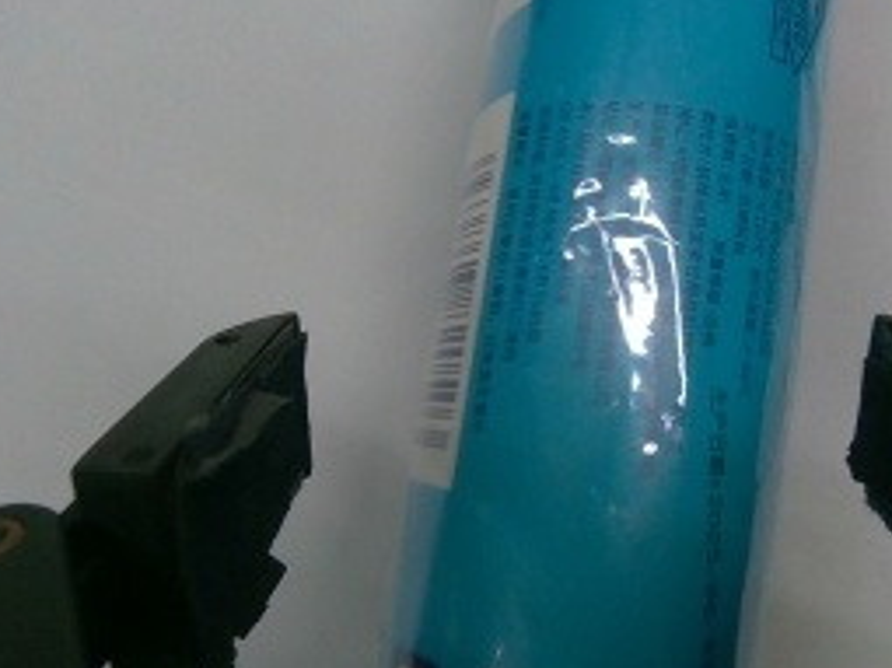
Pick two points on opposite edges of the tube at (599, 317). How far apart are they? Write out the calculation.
True size: about 5.1 cm
Edges: (445, 294), (788, 347)
Size in the image = sqrt((788 - 445)^2 + (347 - 294)^2) = 347 px
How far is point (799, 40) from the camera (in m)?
0.113
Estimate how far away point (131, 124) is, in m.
0.175
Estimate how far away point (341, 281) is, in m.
0.166
